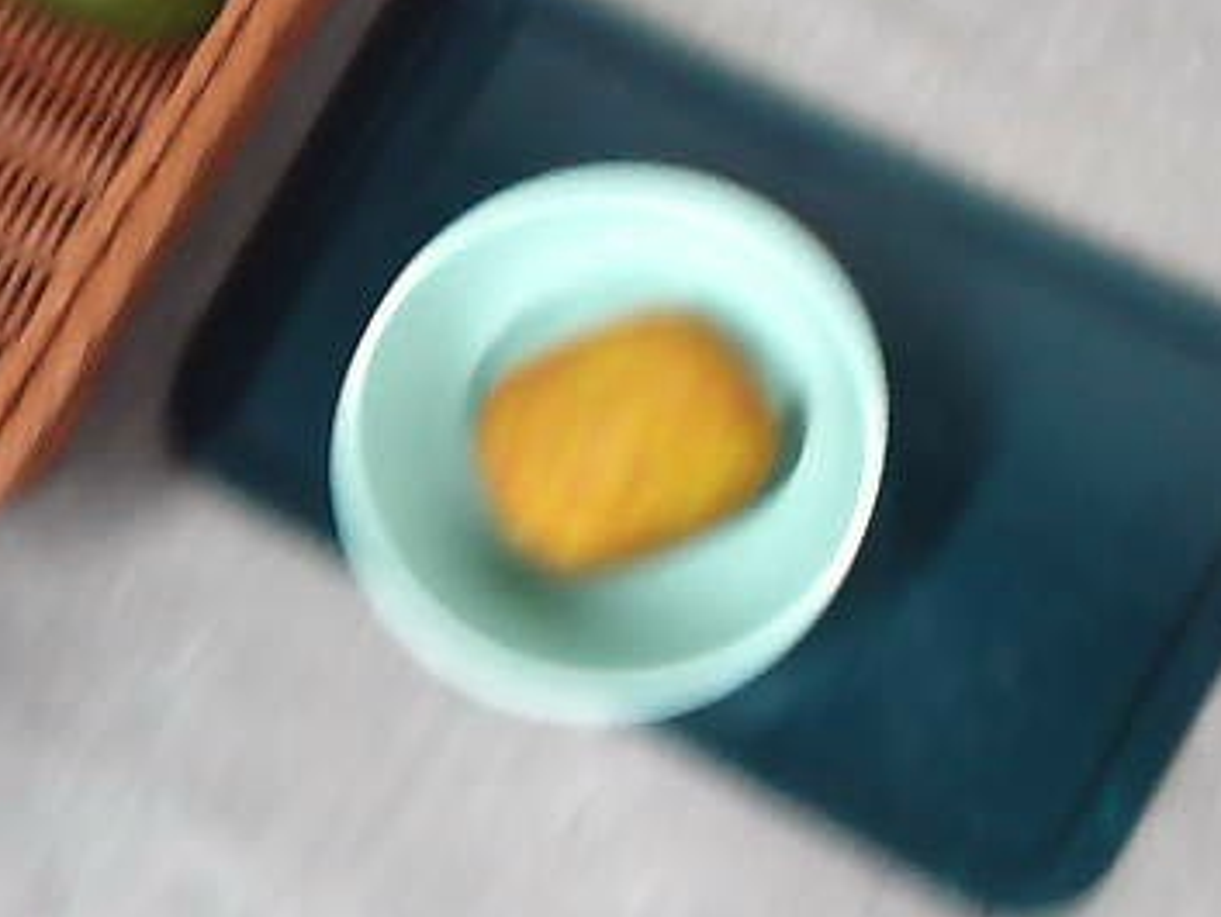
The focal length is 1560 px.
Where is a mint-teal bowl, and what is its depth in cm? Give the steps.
Pixel: (568, 250)
Edge pixels: (333, 442), (883, 442)
Size in the image = 883 - 333 = 550 px
True size ~ 12.1 cm
Distance from the camera = focal length * true size / size in the image = 1560 * 12.1 / 550 = 34.3 cm
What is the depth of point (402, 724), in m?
0.398
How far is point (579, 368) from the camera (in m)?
0.358
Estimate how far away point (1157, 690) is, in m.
0.374
